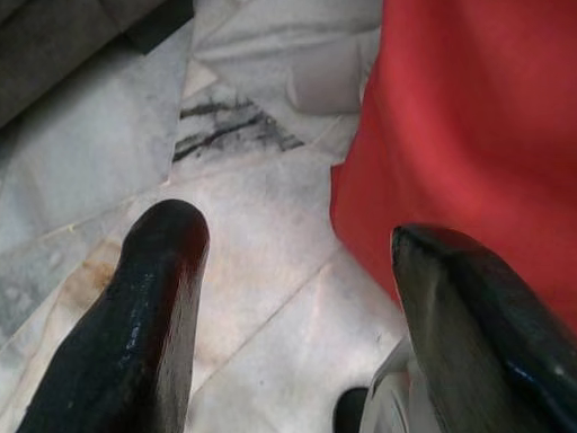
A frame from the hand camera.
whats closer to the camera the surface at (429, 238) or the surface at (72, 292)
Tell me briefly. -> The closer one is the surface at (429, 238).
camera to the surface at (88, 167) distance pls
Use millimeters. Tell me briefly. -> About 713 millimeters from the camera.
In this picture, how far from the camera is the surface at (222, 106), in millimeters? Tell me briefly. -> 722 millimeters from the camera.
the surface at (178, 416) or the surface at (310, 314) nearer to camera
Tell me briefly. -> I'd say the surface at (178, 416).
